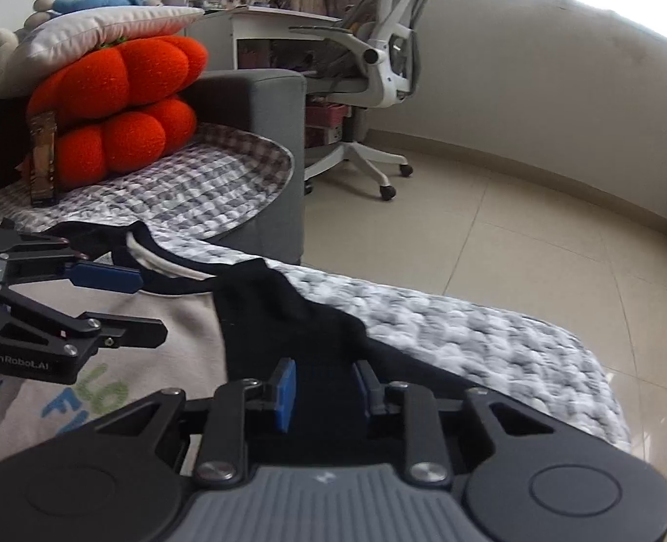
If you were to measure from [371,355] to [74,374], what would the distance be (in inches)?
6.22

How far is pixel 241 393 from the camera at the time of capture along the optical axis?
0.086m

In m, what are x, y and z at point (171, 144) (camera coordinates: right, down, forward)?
(-0.294, -0.234, 0.589)

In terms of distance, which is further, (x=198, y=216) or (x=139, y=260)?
(x=198, y=216)

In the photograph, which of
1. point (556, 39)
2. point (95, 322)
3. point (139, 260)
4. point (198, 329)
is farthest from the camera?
point (556, 39)

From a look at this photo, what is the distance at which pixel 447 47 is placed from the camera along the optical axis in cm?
166.2

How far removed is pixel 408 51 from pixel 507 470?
1467mm

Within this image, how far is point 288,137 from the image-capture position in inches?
29.44

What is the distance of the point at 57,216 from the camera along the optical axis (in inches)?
16.03

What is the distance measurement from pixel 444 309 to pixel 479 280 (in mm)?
810

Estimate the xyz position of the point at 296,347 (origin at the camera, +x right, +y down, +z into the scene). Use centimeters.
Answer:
(-2.1, 4.5, 20.9)

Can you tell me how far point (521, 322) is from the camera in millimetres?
266

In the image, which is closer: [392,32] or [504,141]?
[392,32]

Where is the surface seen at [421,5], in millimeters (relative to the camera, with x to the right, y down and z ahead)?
(363, -1075, 1145)

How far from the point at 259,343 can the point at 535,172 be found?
2033 millimetres

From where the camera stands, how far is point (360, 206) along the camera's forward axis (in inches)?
54.26

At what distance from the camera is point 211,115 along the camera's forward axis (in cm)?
67.3

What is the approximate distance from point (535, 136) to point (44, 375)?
214.1 cm

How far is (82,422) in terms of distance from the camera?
156 millimetres

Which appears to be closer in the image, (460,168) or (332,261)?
(332,261)

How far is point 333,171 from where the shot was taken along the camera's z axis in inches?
66.04

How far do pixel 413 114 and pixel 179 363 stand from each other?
2107 mm

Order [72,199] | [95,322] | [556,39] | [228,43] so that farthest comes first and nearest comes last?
[556,39] > [228,43] > [72,199] > [95,322]
